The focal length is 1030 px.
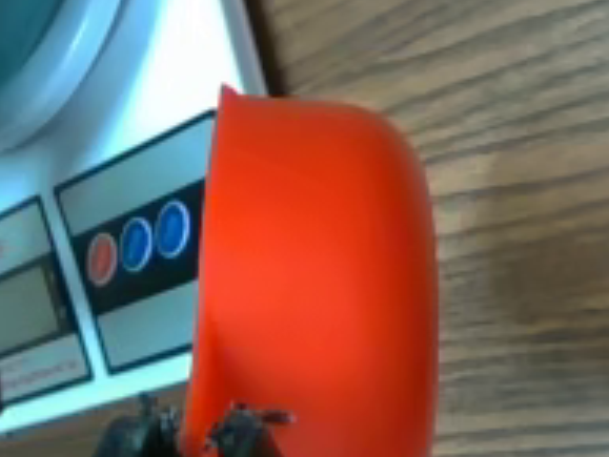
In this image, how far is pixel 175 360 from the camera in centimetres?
27.8

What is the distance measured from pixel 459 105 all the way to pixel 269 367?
0.138m

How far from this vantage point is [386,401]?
0.126 meters

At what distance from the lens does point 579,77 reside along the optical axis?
0.746 ft

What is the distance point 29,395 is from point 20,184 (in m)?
0.064

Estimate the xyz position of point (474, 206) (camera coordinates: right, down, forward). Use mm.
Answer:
(39, -6, 243)

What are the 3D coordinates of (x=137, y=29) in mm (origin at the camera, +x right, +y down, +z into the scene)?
(-45, -54, 271)

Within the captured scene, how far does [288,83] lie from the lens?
27.3cm

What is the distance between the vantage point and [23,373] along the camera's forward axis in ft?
1.024

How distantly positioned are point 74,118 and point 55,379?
0.256 ft

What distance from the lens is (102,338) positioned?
29.1 cm

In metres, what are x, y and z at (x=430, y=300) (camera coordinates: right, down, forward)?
(0.016, 0.009, 0.134)

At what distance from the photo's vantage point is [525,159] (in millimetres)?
235

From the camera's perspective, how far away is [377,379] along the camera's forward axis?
0.125 meters

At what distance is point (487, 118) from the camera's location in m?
0.240

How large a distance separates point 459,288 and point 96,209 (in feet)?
0.341

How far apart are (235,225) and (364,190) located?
1.8 centimetres
